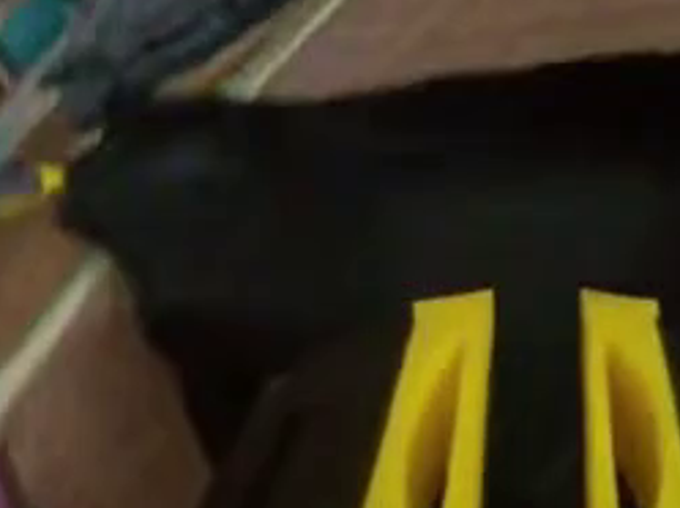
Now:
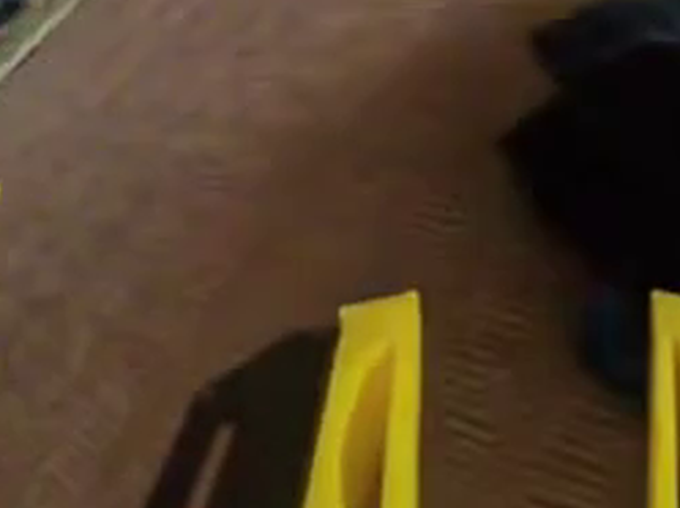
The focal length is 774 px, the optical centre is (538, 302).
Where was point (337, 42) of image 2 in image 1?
out of view
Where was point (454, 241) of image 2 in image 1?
out of view
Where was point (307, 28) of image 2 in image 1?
out of view
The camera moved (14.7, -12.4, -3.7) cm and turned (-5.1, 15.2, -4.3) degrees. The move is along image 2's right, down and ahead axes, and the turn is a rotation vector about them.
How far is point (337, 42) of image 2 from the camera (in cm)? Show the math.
Same point in image 1: out of view, so can't triangulate
Depth ~ 58.3 cm
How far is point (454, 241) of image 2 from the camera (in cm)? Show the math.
Same point in image 1: out of view, so can't triangulate
Depth ~ 43.5 cm
